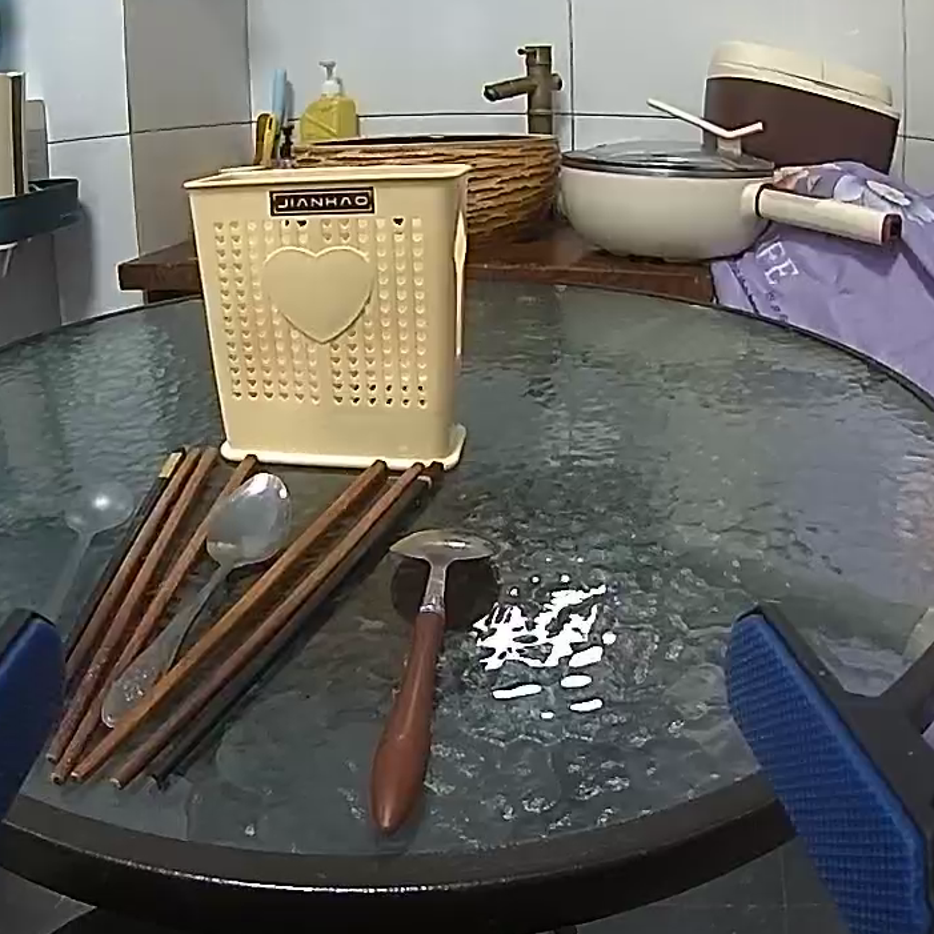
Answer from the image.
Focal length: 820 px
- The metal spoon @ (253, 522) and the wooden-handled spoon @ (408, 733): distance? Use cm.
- Looks like 15.0 cm.
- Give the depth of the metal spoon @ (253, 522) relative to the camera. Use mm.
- 356 mm.
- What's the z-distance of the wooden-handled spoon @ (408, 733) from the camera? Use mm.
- About 227 mm.
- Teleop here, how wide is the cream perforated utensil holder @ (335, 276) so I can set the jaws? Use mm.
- roughly 135 mm
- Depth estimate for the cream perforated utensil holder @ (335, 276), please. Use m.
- 0.409 m from the camera.
